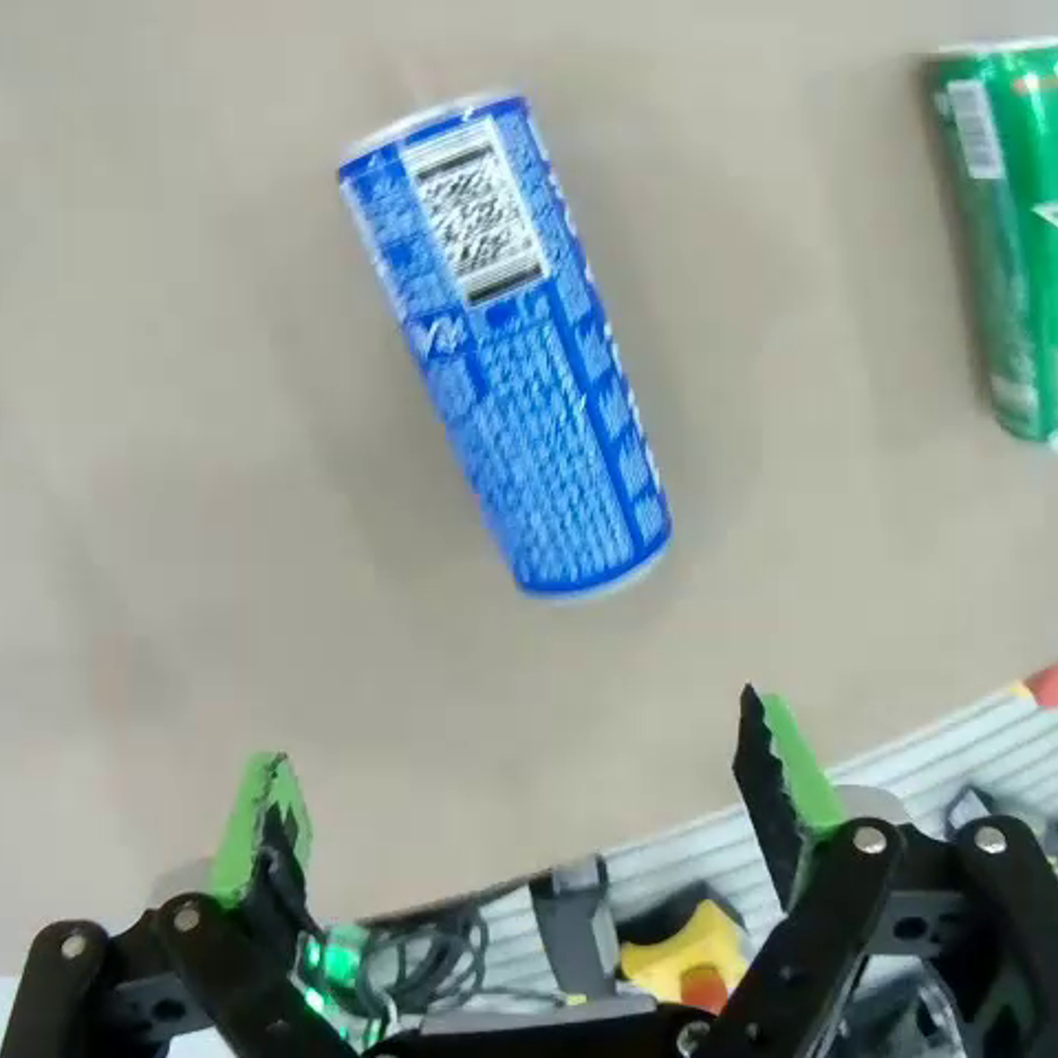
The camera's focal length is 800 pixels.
**Question:** Which horizontal direction in the image must a gripper holding the blue can at column 452, row 192 go to deliver it to the green can at column 1012, row 100, right or left?
**Answer:** right

**Question:** Exchanging the green can at column 1012, row 100 with the blue can at column 452, row 192, does the blue can at column 452, row 192 travel toward the image's right or left side?
**Answer:** right

